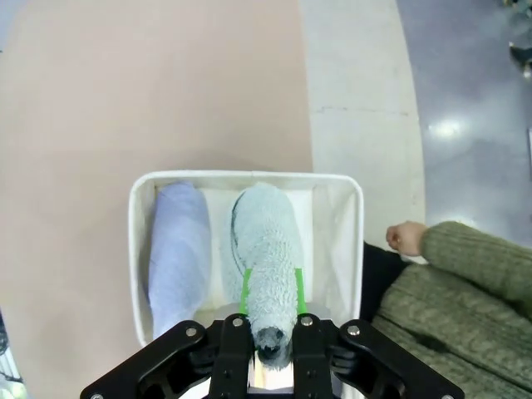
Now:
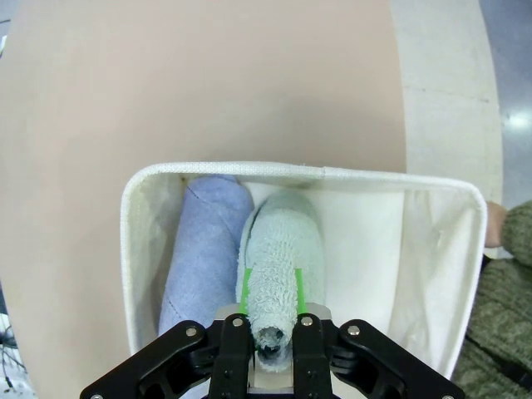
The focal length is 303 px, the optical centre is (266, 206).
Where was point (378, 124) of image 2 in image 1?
[292, 144]
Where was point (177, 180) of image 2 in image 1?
[152, 187]
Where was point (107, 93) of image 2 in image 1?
[94, 125]
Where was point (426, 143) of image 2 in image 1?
[349, 156]
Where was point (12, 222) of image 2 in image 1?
[8, 230]
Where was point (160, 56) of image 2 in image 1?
[135, 98]
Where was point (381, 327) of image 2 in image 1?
[308, 291]
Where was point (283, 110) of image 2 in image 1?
[224, 137]
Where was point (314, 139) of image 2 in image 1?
[247, 157]
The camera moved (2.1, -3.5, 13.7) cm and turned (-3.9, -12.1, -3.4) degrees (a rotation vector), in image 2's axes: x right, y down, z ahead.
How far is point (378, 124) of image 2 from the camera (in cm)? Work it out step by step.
In image 1: (292, 144)
Lens distortion: too large to triangulate
Depth by eye: about 32.8 cm
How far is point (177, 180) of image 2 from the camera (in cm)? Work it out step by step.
In image 1: (152, 187)
Lens distortion: too large to triangulate
Depth by eye: about 29.7 cm
